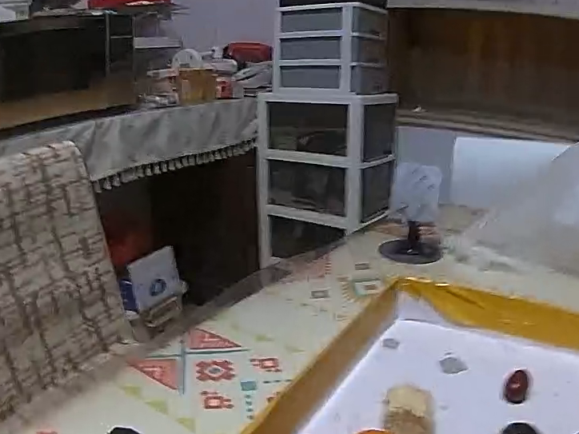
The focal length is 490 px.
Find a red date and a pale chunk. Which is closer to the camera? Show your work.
Red date: at (517, 384), depth ≈ 34.9 cm
Pale chunk: at (409, 412), depth ≈ 29.9 cm
Depths: 29.9 < 34.9
Closer to the camera: pale chunk
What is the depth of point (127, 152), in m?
1.212
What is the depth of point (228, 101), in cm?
150.2
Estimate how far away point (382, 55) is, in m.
1.568
